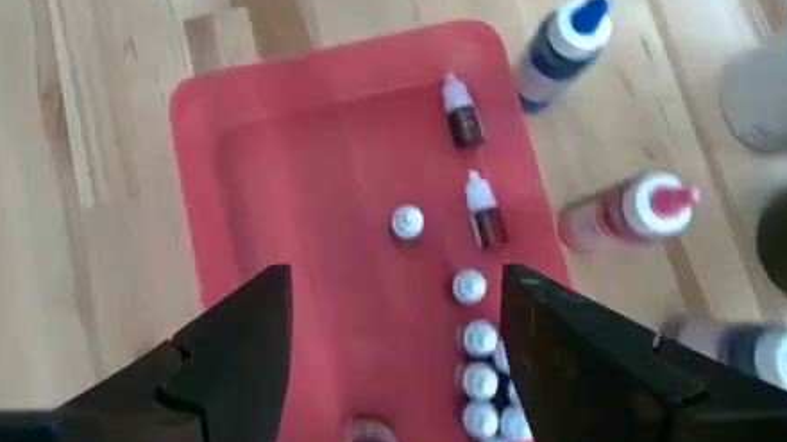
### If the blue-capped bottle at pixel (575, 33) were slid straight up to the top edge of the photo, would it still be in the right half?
yes

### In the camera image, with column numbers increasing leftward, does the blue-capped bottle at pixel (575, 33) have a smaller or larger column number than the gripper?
smaller

